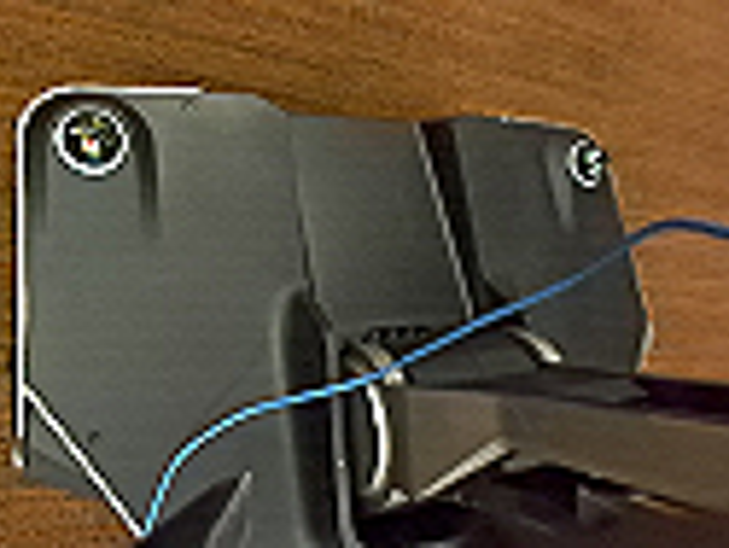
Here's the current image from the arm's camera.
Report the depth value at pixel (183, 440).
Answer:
15.5 in
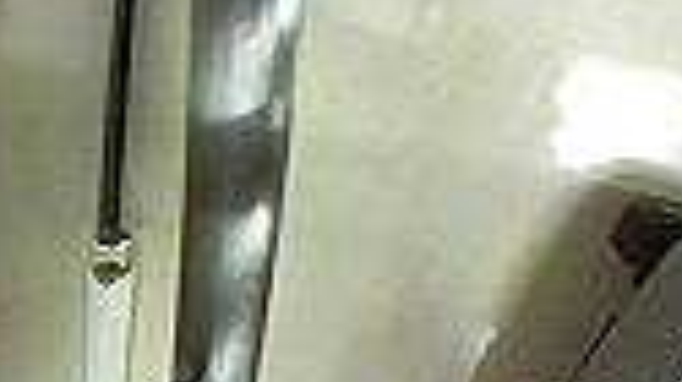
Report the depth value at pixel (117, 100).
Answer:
29.1 in
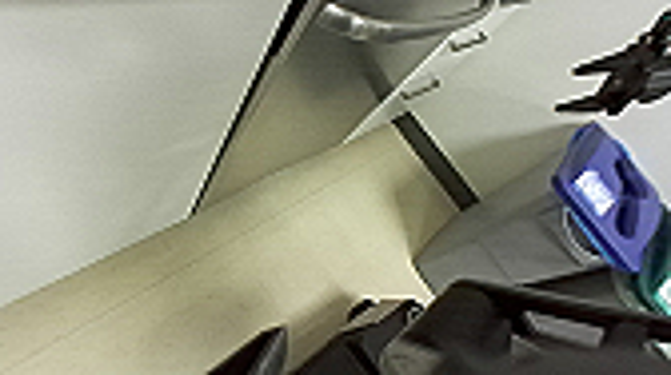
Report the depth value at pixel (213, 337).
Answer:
37.5 in
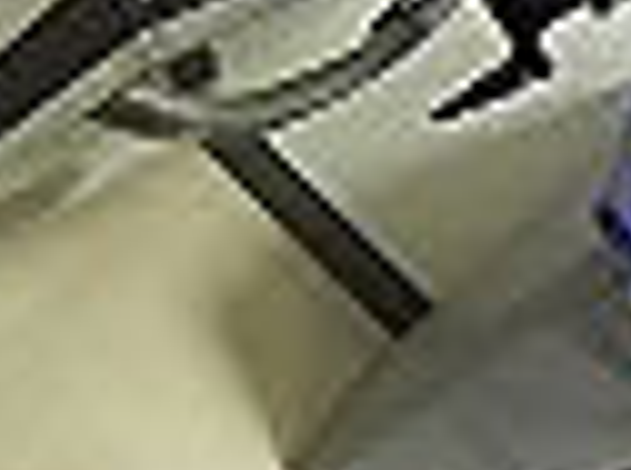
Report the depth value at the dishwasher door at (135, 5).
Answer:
16.6 in
